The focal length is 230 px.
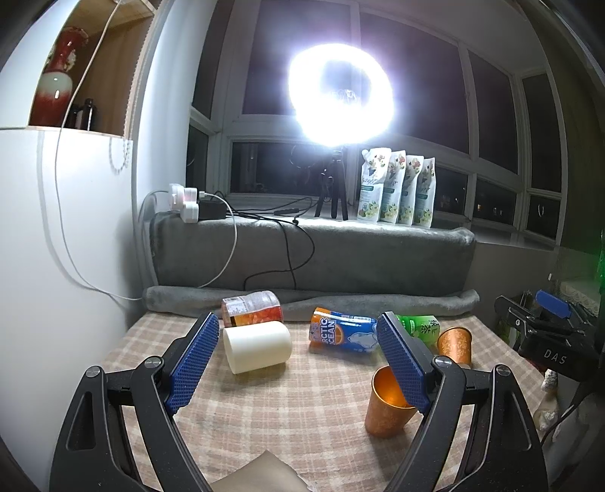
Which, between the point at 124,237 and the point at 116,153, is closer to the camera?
the point at 116,153

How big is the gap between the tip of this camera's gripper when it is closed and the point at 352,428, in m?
0.224

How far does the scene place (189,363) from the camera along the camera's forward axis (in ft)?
0.256

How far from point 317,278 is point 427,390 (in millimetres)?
437

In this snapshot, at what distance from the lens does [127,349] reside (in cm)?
30.8

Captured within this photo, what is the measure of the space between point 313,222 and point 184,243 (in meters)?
0.283

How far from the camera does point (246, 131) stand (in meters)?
1.068

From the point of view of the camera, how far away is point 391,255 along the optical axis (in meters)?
0.493

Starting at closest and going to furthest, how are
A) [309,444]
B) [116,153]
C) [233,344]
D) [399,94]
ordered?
[309,444], [233,344], [116,153], [399,94]

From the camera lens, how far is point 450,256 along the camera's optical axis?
0.503 meters

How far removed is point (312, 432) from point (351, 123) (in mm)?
618

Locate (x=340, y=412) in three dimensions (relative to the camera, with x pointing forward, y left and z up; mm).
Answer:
(255, -57, -216)

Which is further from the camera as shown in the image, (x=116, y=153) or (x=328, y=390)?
(x=116, y=153)

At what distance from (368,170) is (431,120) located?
96.2 centimetres

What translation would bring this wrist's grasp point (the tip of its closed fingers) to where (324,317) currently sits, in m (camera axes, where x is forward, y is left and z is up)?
(0.258, -0.046, -0.079)

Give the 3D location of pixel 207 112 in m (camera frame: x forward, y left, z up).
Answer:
(0.954, 0.454, 0.696)

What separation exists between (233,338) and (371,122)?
1.845 feet

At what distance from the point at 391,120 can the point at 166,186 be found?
1.208 metres

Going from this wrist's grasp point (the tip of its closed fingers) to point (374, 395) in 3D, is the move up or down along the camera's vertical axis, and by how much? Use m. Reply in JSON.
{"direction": "down", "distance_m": 0.115}

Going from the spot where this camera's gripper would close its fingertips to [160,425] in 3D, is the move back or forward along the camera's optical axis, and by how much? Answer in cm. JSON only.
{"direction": "back", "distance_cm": 8.8}

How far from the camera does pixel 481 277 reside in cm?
52.9

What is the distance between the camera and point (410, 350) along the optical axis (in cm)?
7.9

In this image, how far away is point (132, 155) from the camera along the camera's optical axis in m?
0.405

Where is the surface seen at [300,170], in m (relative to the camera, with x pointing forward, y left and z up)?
(1.197, -0.011, 0.433)

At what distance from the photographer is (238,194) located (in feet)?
3.955

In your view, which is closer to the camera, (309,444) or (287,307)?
(309,444)

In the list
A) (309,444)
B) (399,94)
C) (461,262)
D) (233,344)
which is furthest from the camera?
(399,94)
